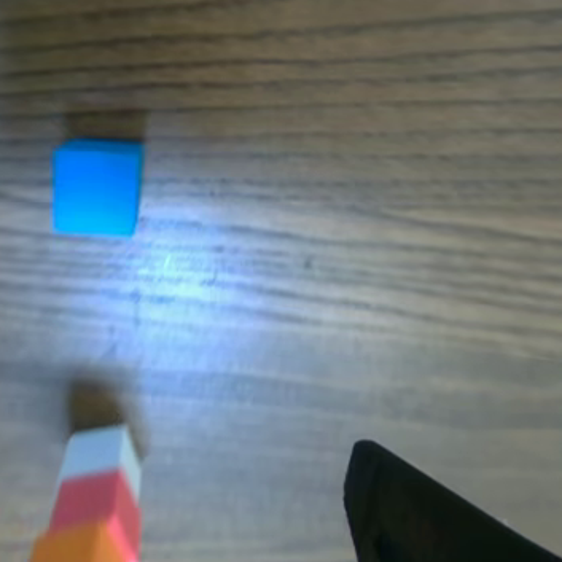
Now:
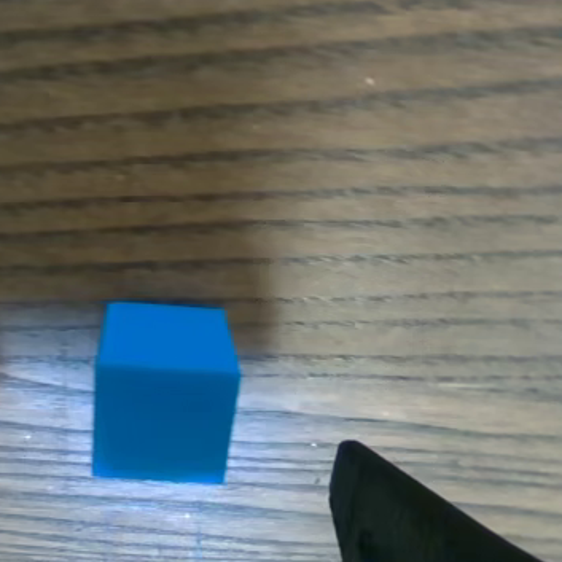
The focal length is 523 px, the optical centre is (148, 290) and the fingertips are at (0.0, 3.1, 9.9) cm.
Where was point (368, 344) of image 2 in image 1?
[238, 170]
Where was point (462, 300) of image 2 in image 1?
[299, 139]
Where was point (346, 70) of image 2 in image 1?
out of view
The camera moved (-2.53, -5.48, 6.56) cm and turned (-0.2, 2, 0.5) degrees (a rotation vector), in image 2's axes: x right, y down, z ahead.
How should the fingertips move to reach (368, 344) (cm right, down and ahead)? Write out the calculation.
Same point in image 1: (238, 170)
Lens distortion: small
With the camera's turn undone = (238, 170) rotated by (0.2, -2, -0.5) degrees = (218, 168)
Shift in y = 168 − 344 = -176 px
Pixels from centre = 168 − 290 = -122 px
Depth = (focal length × move down − pixels from centre × move ahead) / shift = (523 × (-5.48) − (-122) × 6.56) / (-176) = (-2866.04 − (-800.32)) / (-176) = -2065.72 / (-176) = 11.7 cm
Right of the camera = (x − centre x) × depth / focal length = (368 − 148) × 11.7 / 523 = 4.9 cm
Down from the camera = (y − centre y) × depth / focal length = (344 − 290) × 11.7 / 523 = 1.2 cm
From the fingertips = (right, down, depth) − fingertips = (4.9, 1.2, 11.7) − (0.0, 3.1, 9.9) = (4.9, -1.9, 1.8) cm
Would the fingertips close on that exact spot? no
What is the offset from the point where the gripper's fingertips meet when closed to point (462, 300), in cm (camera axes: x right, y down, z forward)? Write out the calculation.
Same point in image 1: (299, 139)
Lens distortion: small
With the camera's turn undone = (299, 139) rotated by (0.2, -2, -0.5) degrees = (278, 137)
Shift in x = 278 − 462 = -184 px
Pixels from centre = 278 − 148 = 130 px
Depth = (focal length × move right − pixels from centre × move ahead) / shift = (523 × (-2.53) − 130 × 6.56) / (-184) = (-1323.19 − 852.8) / (-184) = -2175.99 / (-184) = 11.8 cm
Right of the camera = (x − centre x) × depth / focal length = (462 − 148) × 11.8 / 523 = 7.1 cm
Down from the camera = (y − centre y) × depth / focal length = (300 − 290) × 11.8 / 523 = 0.2 cm
From the fingertips = (right, down, depth) − fingertips = (7.1, 0.2, 11.8) − (0.0, 3.1, 9.9) = (7.1, -2.9, 1.9) cm
Would the fingertips close on that exact spot? no
